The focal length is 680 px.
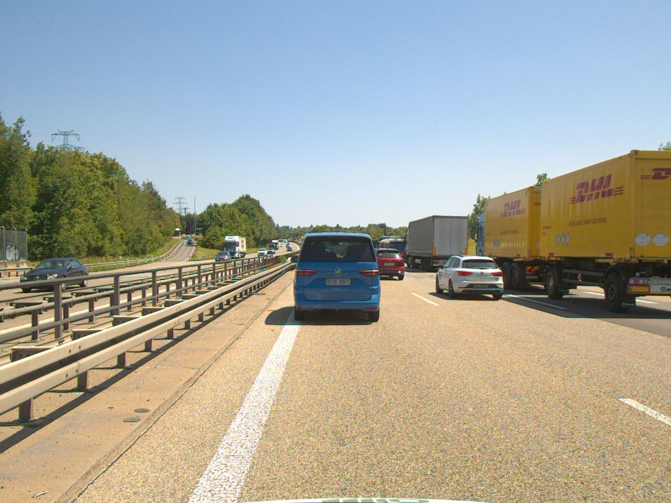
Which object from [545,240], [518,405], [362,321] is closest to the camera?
[518,405]

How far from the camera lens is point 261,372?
8.69m

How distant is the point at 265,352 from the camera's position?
10.3 metres

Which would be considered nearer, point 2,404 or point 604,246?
point 2,404

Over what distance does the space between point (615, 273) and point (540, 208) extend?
8.02m

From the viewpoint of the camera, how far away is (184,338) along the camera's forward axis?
11232 mm

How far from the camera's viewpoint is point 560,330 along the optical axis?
13.7 m

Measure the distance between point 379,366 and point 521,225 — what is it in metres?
19.4

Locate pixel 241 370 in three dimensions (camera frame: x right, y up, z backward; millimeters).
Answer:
(-1218, -1476, -8829)

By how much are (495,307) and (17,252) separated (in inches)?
1782

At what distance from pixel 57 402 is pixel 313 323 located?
26.8 ft

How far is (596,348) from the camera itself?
1110cm

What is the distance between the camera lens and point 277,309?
17939 millimetres

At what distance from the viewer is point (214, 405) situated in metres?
6.83

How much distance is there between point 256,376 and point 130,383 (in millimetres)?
1557

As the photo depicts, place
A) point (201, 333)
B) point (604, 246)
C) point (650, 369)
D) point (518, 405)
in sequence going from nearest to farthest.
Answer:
point (518, 405), point (650, 369), point (201, 333), point (604, 246)

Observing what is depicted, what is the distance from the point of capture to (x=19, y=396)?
4698 millimetres

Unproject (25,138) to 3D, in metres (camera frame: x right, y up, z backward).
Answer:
(-25.51, 8.82, -55.81)

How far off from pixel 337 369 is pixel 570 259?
15384 mm

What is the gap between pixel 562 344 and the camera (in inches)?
458

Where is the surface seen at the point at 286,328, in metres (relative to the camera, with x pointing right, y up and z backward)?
(-0.97, -1.46, -13.46)

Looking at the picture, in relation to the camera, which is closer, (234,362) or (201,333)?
(234,362)

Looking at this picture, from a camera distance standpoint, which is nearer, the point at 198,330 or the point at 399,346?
the point at 399,346
